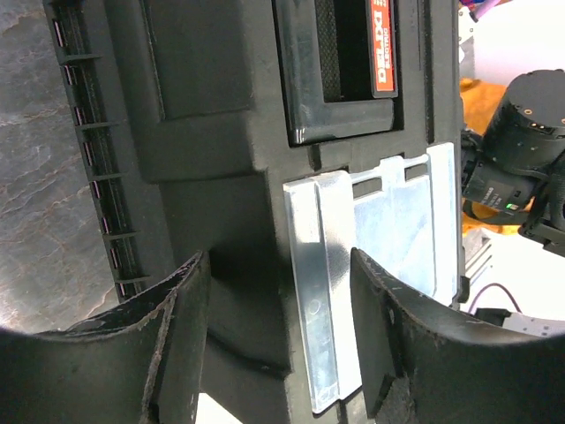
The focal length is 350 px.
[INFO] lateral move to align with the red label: 1.8 inches to the right
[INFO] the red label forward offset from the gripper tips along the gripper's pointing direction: 3.3 inches
